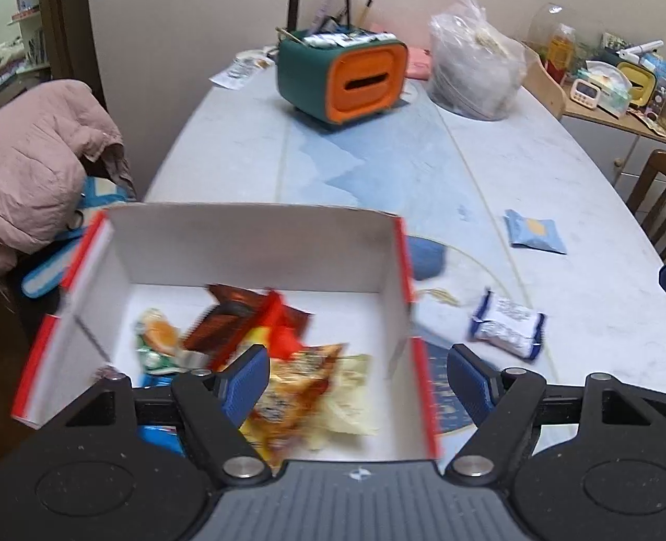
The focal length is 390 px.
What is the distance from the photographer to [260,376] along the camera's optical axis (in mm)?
134

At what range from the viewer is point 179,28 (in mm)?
891

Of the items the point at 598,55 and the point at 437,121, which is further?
the point at 598,55

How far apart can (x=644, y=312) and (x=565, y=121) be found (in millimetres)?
573

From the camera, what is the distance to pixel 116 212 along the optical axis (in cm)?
32.5

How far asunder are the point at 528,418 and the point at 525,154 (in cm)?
68.6

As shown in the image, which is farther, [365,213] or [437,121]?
[437,121]

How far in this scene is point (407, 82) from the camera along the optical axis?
2.621 ft

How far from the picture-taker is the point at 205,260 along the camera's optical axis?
1.218ft

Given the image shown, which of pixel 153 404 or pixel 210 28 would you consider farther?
pixel 210 28

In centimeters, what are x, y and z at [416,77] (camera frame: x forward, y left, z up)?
(82.2, -19.1, 45.2)

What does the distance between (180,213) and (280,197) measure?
194mm

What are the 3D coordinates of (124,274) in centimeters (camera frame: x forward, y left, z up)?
(37.2, 22.1, -0.6)

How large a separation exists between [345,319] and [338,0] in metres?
0.90

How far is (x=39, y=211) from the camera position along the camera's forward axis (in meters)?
0.67

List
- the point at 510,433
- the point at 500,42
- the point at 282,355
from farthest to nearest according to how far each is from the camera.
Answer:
the point at 500,42 > the point at 282,355 > the point at 510,433

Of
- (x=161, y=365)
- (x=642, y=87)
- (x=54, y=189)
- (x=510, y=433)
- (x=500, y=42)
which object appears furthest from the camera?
(x=642, y=87)

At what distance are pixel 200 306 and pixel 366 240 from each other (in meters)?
0.18

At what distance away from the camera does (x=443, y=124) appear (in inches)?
26.66

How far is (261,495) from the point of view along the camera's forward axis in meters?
0.05

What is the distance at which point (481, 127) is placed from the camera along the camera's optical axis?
683mm

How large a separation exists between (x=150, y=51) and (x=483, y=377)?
1.22 metres

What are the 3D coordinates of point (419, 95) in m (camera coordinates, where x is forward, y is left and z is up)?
(0.755, -0.179, 0.371)
